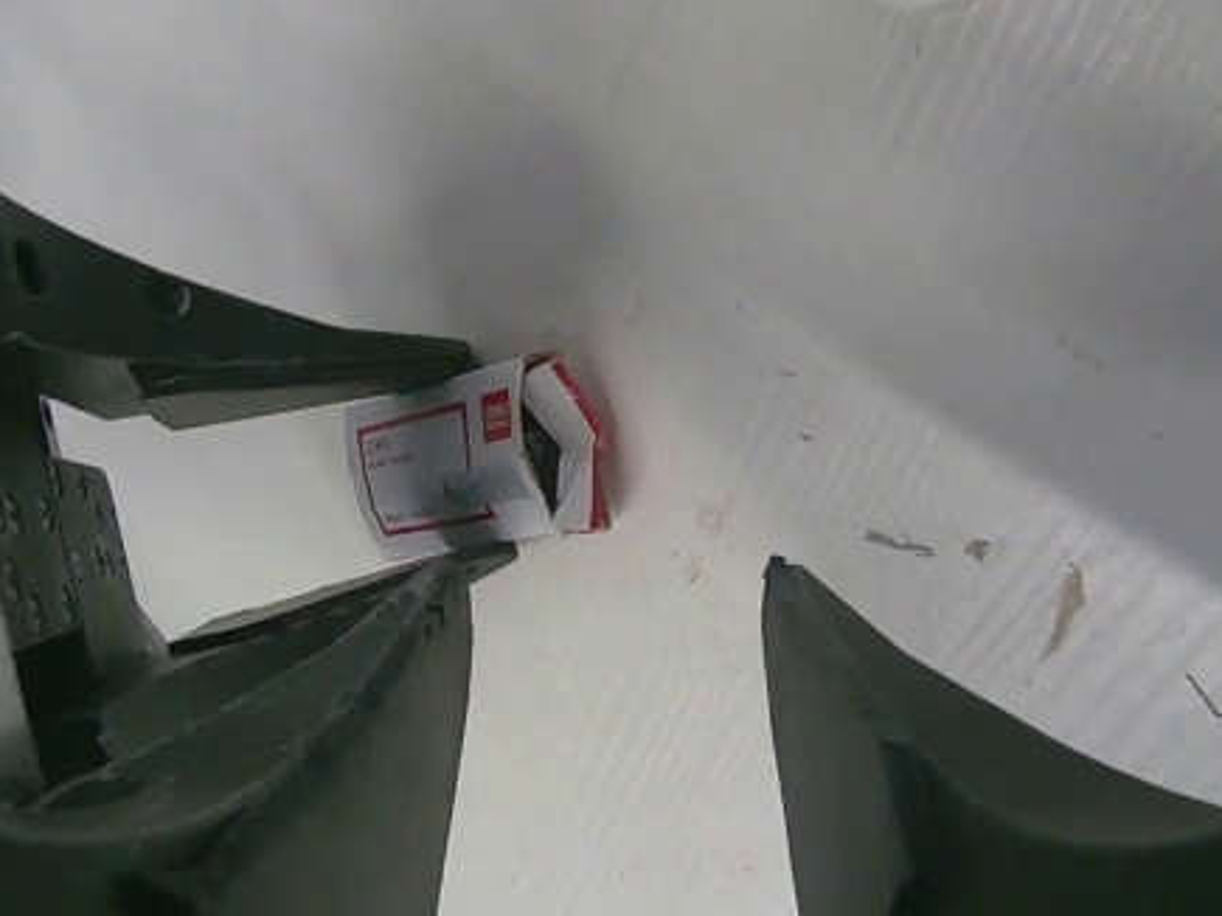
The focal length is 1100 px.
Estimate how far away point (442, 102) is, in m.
0.23
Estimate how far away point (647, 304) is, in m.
0.21
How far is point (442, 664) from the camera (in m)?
0.12
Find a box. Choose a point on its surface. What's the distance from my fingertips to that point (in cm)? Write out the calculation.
Where the fingertips would meet: at (617, 581), depth ≈ 14.9 cm
Box: at (470, 459), depth ≈ 22.9 cm
Forward = object depth - fingertip depth = 22.9 - 14.9 = 8.0 cm
Right of the fingertips ≈ -3.1 cm
Down from the fingertips ≈ -1.6 cm
Total distance = sqrt(forward^2 + right^2 + down^2) = sqrt(8.0^2 + (-3.1)^2 + (-1.6)^2) = 8.7 cm
